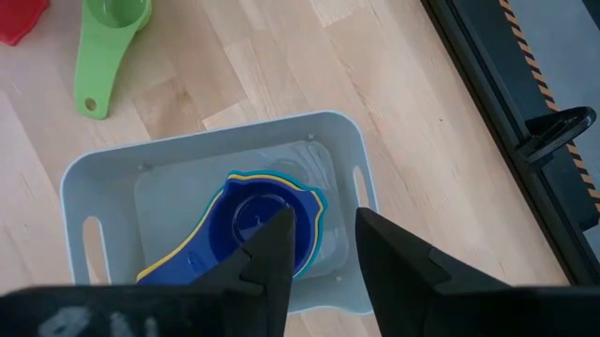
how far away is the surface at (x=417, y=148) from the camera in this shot about 286 millimeters
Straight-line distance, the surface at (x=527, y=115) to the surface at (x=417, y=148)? about 106 millimeters
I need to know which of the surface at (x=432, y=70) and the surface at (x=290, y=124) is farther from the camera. the surface at (x=432, y=70)
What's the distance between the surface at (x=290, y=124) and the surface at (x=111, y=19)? about 189 millimeters
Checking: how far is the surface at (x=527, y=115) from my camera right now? about 281 millimeters
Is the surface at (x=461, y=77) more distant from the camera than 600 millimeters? no
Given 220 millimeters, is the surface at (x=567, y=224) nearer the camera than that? no
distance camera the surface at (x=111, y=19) about 259 millimeters
